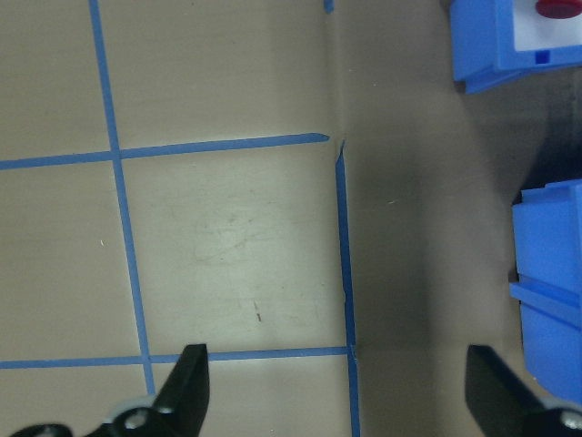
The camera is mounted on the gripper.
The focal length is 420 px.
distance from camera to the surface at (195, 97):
18 in
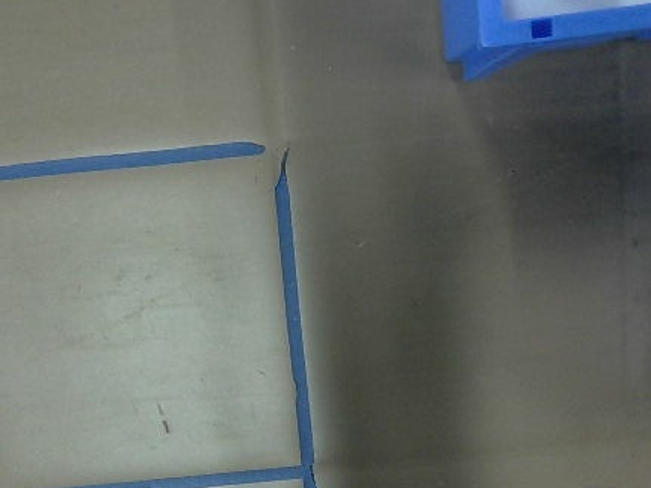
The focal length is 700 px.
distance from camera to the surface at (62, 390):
20 in
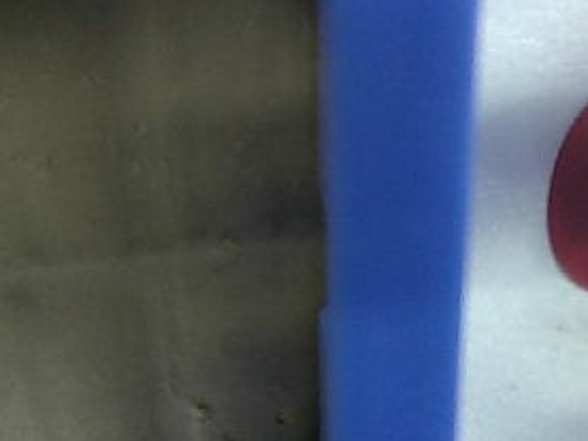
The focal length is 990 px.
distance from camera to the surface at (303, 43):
8 in
